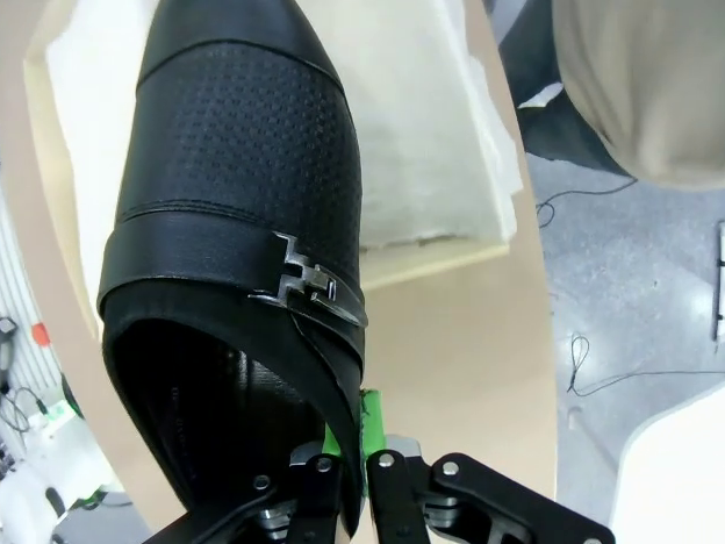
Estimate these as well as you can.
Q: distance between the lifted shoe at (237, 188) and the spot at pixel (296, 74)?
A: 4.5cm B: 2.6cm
A: 4.5cm
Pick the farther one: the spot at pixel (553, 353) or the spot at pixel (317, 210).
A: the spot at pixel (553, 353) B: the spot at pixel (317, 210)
A: the spot at pixel (553, 353)
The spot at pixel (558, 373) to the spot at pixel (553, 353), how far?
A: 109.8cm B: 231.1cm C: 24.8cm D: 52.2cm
A: 109.8cm
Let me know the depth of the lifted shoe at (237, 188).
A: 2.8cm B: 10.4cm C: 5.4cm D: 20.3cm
B: 10.4cm
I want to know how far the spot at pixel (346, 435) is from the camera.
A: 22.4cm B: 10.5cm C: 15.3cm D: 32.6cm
B: 10.5cm
